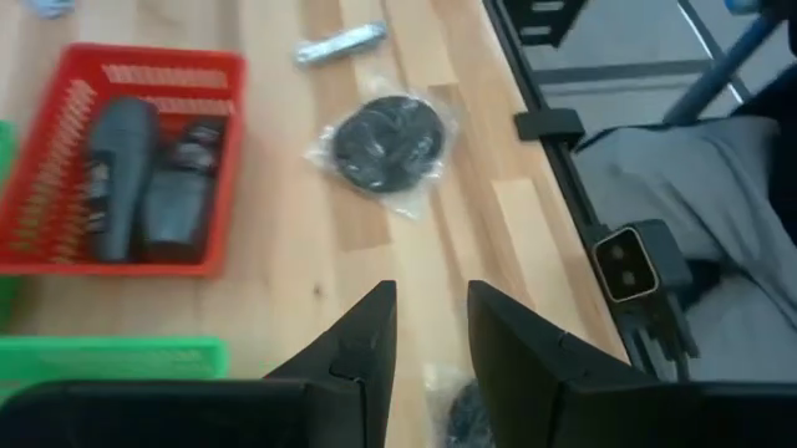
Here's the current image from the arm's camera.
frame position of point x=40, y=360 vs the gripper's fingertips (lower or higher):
lower
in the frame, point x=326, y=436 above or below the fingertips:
below
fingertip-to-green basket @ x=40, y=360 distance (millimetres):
213
